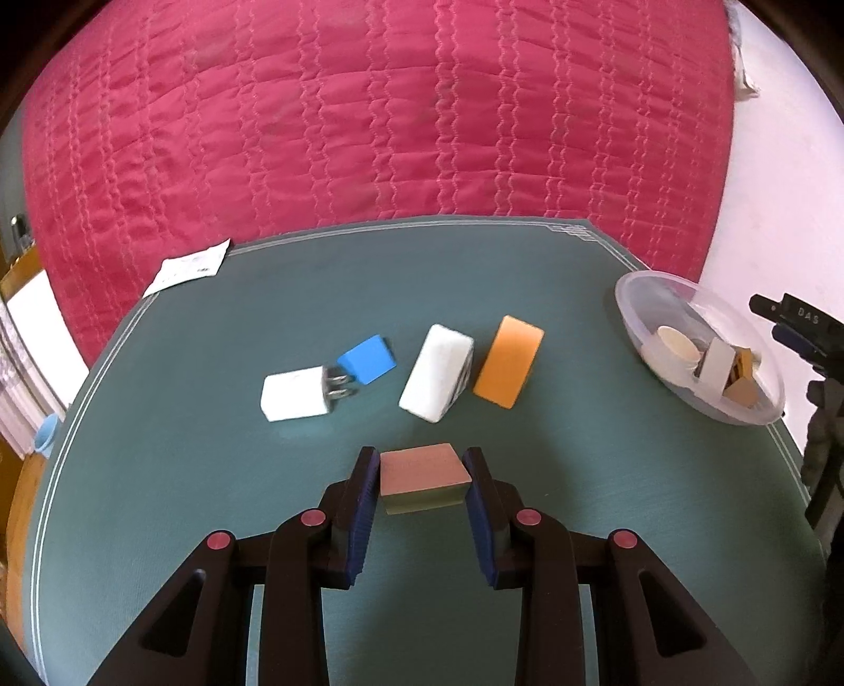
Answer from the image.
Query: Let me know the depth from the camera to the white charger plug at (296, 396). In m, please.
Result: 0.193 metres
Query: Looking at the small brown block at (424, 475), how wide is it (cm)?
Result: 2.9 centimetres
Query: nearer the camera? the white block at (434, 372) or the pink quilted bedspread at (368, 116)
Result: The white block
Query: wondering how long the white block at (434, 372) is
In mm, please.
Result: 60 millimetres
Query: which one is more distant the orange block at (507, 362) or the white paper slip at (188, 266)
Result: The white paper slip
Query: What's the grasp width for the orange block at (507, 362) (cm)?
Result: 3.2 centimetres
